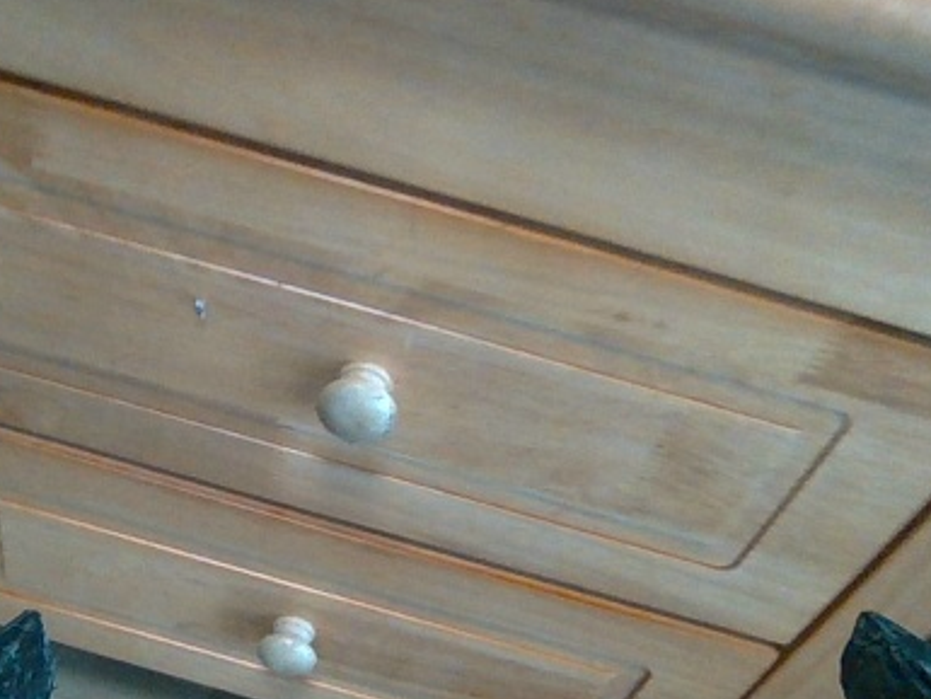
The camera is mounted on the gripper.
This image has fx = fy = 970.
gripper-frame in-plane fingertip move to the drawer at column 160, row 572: left: 9.2 cm, down: 19.5 cm
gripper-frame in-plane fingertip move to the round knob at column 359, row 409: left: 0.7 cm, down: 7.9 cm
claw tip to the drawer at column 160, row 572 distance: 33.1 cm
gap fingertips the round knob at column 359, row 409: 20.4 cm
